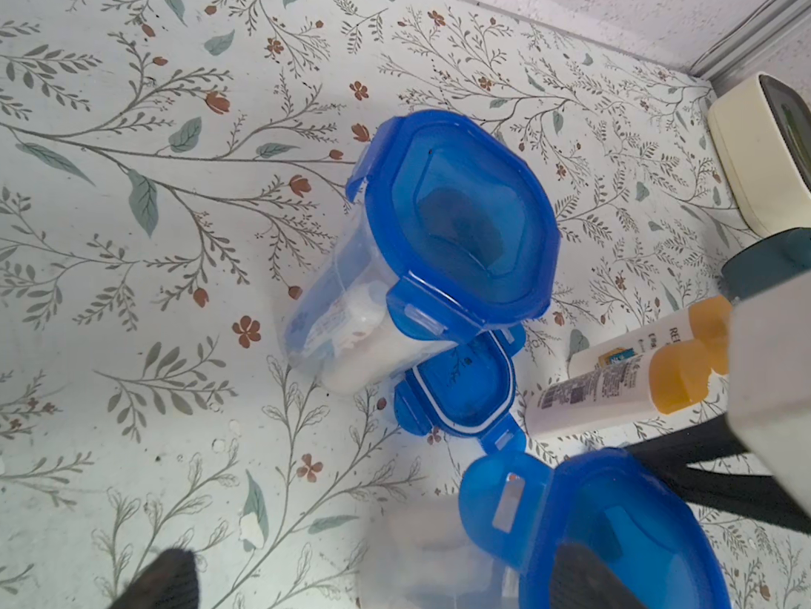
the blue lid at (463, 227) L-R distance from jaws: Right: 2.9 centimetres
the blue lid at (463, 227) forward distance from tips along the tool axis: 12.0 centimetres
